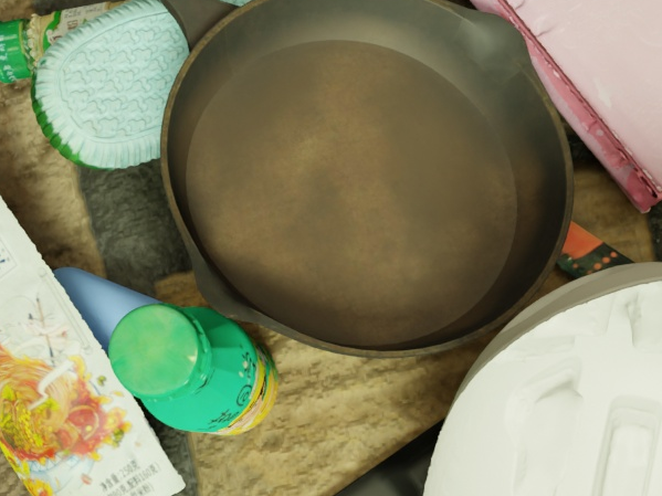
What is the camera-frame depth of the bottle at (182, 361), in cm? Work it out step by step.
Edge pixels: (113, 370), (277, 371)
Actual span across the view ≈ 9.0 cm
Span in the image = sqrt((277 - 113)^2 + (371 - 370)^2) = 164 px
Focal length ≈ 1010 px
Depth = focal length * actual span / span in the image = 1010 * 9.0 / 164 = 55.4 cm
